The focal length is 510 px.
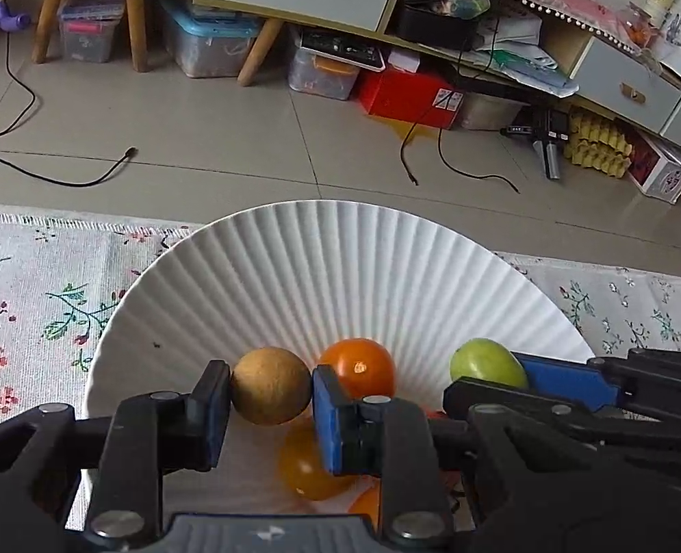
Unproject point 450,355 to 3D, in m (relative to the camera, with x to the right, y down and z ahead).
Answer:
(0.048, 0.034, 0.215)

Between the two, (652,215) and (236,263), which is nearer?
(236,263)

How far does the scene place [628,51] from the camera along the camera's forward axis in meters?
1.075

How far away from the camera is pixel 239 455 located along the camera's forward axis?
0.155 metres

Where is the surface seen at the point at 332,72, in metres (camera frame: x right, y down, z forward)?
(-0.008, -0.432, 1.029)

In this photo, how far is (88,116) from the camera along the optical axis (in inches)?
30.55

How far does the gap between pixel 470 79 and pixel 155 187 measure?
2.463 feet

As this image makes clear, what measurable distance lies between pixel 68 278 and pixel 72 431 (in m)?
0.125

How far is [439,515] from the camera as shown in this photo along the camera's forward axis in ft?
0.217

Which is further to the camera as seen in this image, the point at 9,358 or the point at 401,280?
the point at 401,280

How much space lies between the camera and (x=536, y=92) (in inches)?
45.96

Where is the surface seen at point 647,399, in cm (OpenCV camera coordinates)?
(12.1, 4.8, 16.9)

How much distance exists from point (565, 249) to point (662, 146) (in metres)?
0.778

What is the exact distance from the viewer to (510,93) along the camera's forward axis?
1145mm

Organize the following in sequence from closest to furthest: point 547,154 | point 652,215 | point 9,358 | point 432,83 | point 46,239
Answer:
point 9,358 → point 46,239 → point 432,83 → point 547,154 → point 652,215

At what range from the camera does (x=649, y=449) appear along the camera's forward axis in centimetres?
11.6

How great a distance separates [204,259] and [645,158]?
169.2 centimetres

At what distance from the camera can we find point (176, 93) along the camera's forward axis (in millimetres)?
906

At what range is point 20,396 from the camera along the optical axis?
0.152 meters

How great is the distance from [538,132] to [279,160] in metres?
0.726

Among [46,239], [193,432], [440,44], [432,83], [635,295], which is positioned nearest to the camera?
[193,432]

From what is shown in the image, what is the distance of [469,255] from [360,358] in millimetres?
87

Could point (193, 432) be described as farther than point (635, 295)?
No
